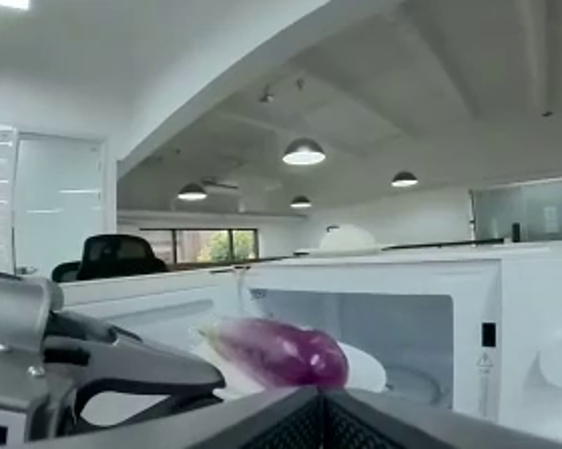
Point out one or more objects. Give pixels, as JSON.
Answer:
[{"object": "eggplant", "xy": [279, 353]}]

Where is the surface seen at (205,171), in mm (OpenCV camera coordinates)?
(-1357, -956, 5447)

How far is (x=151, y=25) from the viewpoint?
2854 mm

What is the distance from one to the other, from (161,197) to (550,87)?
20.824 ft

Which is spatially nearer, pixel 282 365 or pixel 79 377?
pixel 79 377

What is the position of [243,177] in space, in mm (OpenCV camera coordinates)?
(-693, -875, 5647)

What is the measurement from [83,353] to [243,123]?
14.495 ft

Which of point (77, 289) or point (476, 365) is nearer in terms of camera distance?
point (476, 365)

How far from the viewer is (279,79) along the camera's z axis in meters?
3.496

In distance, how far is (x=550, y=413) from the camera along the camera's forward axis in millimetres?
148

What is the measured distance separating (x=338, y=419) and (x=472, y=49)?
3903mm

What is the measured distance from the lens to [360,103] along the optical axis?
3906 mm

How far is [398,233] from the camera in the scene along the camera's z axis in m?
5.135

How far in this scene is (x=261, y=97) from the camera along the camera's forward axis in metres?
3.732

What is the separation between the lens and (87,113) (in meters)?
3.052

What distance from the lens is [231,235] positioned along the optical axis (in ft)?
18.557

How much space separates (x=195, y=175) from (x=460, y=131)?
4.721 meters

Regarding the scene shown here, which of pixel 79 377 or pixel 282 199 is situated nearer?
pixel 79 377
